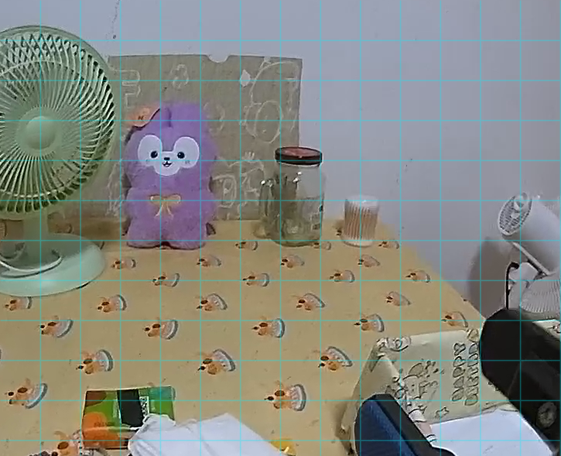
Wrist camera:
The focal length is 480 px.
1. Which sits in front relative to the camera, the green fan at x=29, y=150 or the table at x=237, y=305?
the green fan
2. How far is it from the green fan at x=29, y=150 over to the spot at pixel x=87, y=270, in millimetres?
approx. 208 mm
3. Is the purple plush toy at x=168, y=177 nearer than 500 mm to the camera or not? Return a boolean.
false
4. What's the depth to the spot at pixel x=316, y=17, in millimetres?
approx. 751 mm
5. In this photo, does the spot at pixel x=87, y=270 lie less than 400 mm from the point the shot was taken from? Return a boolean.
false
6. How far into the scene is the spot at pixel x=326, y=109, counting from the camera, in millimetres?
approx. 811 mm
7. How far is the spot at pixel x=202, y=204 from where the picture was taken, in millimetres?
approx. 698 mm
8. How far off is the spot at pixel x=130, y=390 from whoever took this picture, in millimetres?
approx. 364 mm
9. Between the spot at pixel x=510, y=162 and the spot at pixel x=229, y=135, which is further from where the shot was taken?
the spot at pixel x=510, y=162
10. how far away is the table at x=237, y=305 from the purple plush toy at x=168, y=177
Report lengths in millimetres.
approx. 228 mm
